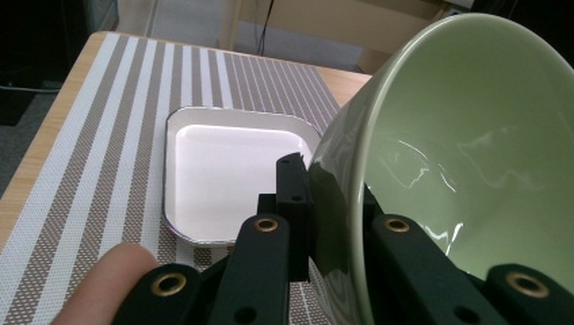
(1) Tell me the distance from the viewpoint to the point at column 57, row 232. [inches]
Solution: 7.2 inches
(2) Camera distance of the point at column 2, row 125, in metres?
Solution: 1.004 metres
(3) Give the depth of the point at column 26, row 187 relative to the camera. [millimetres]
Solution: 198 millimetres
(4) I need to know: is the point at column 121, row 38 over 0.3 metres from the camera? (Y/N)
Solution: Y
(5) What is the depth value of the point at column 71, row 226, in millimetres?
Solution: 187 millimetres
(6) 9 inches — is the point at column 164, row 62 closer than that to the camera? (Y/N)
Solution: N
